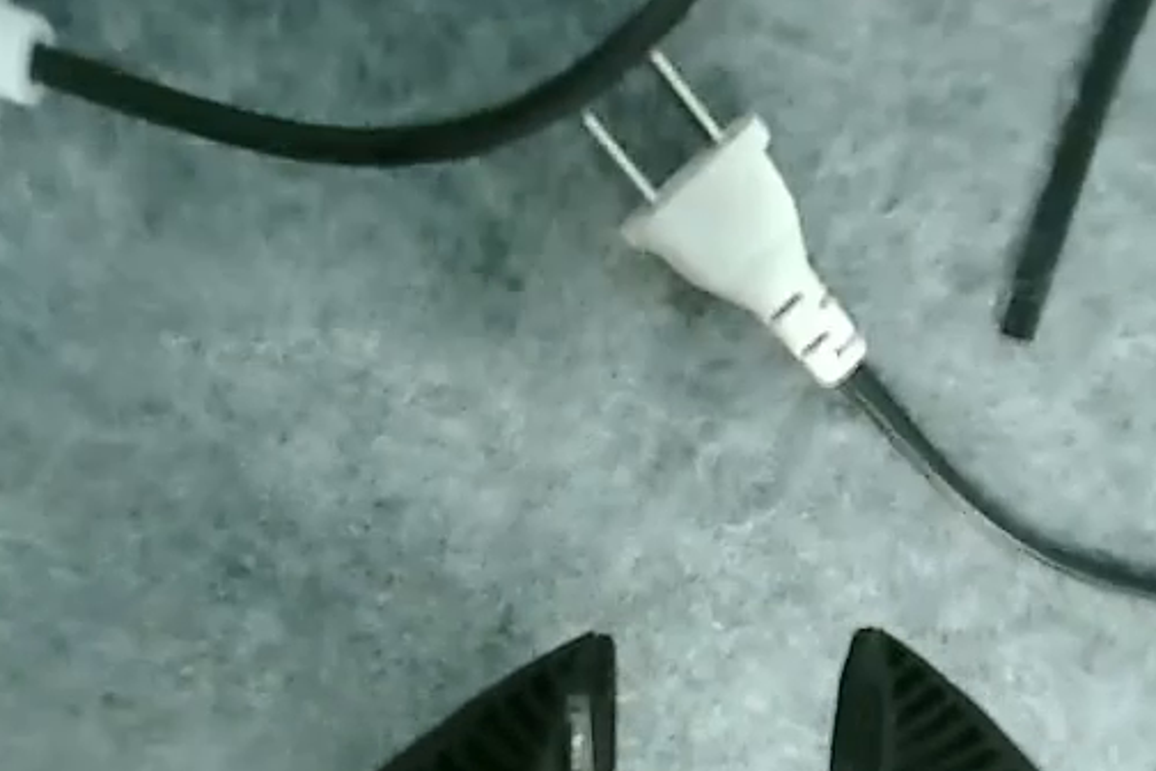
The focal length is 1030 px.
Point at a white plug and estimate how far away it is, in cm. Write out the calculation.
Position in the image: (721, 221)
Endpoints: (692, 280), (774, 167)
Apparent size = √((774 - 692)² + (280 - 167)²) = 140 px
Physical size ≈ 2.0 cm
Distance from the camera = focal length · physical size / apparent size = 1030 · 2.0 / 140 = 14.7 cm
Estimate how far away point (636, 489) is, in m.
0.166
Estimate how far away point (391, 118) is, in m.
0.148
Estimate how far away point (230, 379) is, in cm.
15.8
